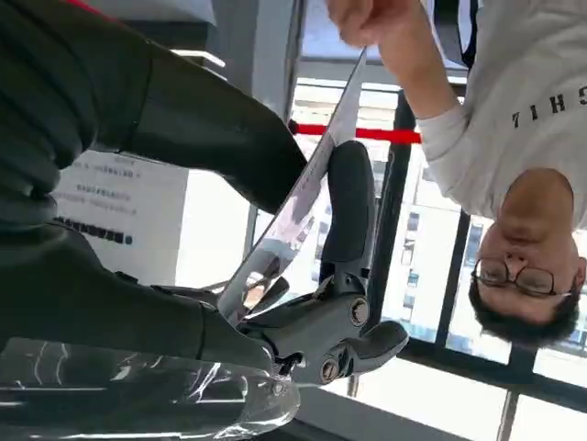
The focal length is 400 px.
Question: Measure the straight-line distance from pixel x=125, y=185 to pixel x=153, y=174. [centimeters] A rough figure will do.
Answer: 29 cm

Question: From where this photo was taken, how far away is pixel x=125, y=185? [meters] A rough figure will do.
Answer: 3.35 m

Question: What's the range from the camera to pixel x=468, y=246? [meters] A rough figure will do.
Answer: 3.35 m

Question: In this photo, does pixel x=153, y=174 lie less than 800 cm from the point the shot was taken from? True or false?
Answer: true

